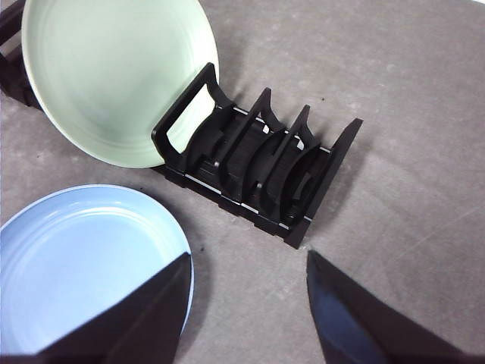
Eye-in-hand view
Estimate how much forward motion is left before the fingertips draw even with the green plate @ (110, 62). 24.3 cm
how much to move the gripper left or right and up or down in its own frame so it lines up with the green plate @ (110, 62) 13.2 cm left, 5.9 cm up
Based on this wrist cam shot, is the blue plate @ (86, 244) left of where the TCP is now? yes
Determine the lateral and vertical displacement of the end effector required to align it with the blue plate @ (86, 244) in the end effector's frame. 15.8 cm left, 10.7 cm down
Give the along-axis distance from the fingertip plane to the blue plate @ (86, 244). 18.6 cm
